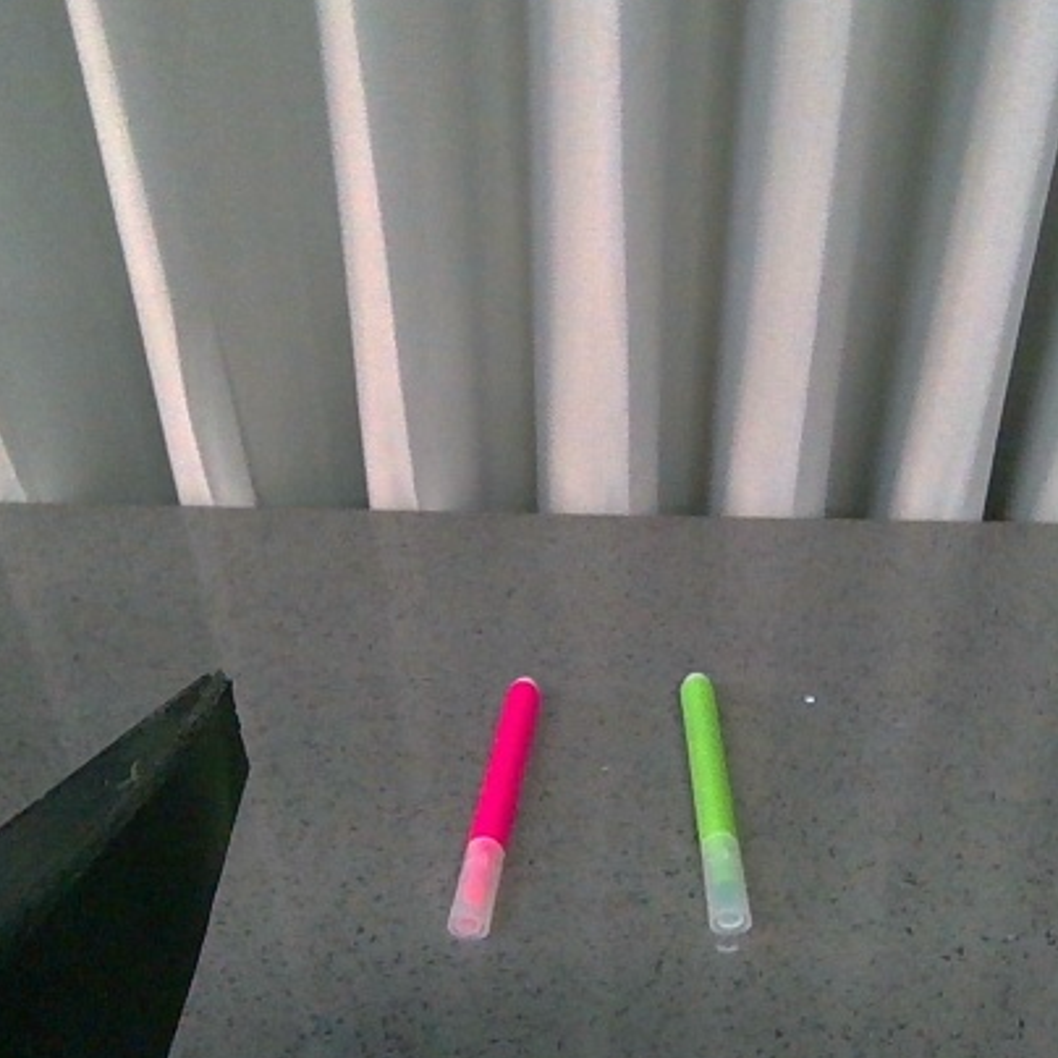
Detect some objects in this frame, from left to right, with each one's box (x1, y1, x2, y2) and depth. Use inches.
pink marker: [448, 678, 539, 940], 16.7 in
green marker: [681, 673, 752, 935], 15.5 in

